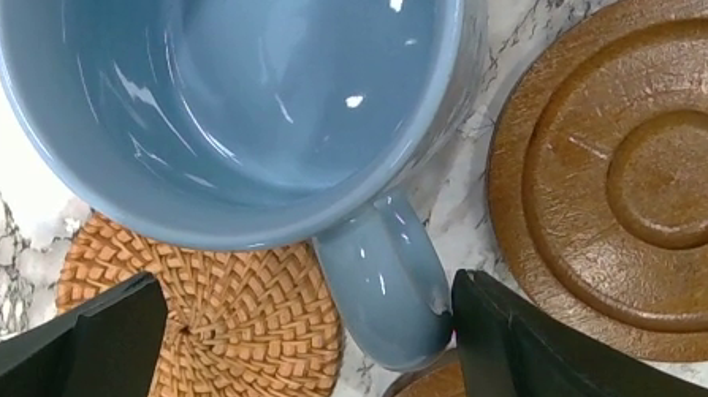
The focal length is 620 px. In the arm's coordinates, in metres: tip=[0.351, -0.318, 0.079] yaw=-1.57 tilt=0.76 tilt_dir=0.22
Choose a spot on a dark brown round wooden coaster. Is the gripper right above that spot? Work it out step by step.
Dark brown round wooden coaster: at (664, 155)
Spot straight below the gripper: (348, 241)
Offset right in the image: about 0.094 m
Offset up in the image: about 0.029 m
Image right, in the arm's axes = (cos(yaw), sin(yaw)) = (cos(-1.57), sin(-1.57)) = (0.001, -1.000)
Image up, in the arm's axes = (-sin(yaw), cos(yaw)) = (1.000, 0.001)
Move = offset right * image right + offset up * image up = 0.094 * (0.001, -1.000) + 0.029 * (1.000, 0.001) = (0.029, -0.094) m
Goal = tip + move = (0.351, -0.318) + (0.029, -0.094) = (0.380, -0.412) m
Distance to move = sqrt(0.029^2 + (-0.094)^2) = 0.098 m
Lined up (within 0.02 m)? 0.098 >= 0.02, so no
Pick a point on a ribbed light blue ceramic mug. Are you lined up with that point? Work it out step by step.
Ribbed light blue ceramic mug: at (238, 5)
Spot straight below the gripper: (348, 241)
Offset right in the image: about -0.032 m
Offset up in the image: about 0.074 m
Image right, in the arm's axes = (cos(yaw), sin(yaw)) = (cos(-1.57), sin(-1.57)) = (0.001, -1.000)
Image up, in the arm's axes = (-sin(yaw), cos(yaw)) = (1.000, 0.001)
Move = offset right * image right + offset up * image up = -0.032 * (0.001, -1.000) + 0.074 * (1.000, 0.001) = (0.074, 0.032) m
Goal = tip + move = (0.351, -0.318) + (0.074, 0.032) = (0.425, -0.286) m
Distance to move = sqrt(0.074^2 + 0.032^2) = 0.081 m
Lined up (within 0.02 m)? 0.081 >= 0.02, so no
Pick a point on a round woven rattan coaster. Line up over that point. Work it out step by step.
Round woven rattan coaster: at (252, 345)
Spot straight below the gripper: (348, 241)
Offset right in the image: about -0.034 m
Offset up in the image: about -0.038 m
Image right, in the arm's axes = (cos(yaw), sin(yaw)) = (cos(-1.57), sin(-1.57)) = (0.001, -1.000)
Image up, in the arm's axes = (-sin(yaw), cos(yaw)) = (1.000, 0.001)
Move = offset right * image right + offset up * image up = -0.034 * (0.001, -1.000) + (-0.038) * (1.000, 0.001) = (-0.038, 0.034) m
Goal = tip + move = (0.351, -0.318) + (-0.038, 0.034) = (0.313, -0.284) m
Distance to move = sqrt((-0.038)^2 + 0.034^2) = 0.051 m
Lined up before the move (within 0.02 m)? 0.051 >= 0.02, so no
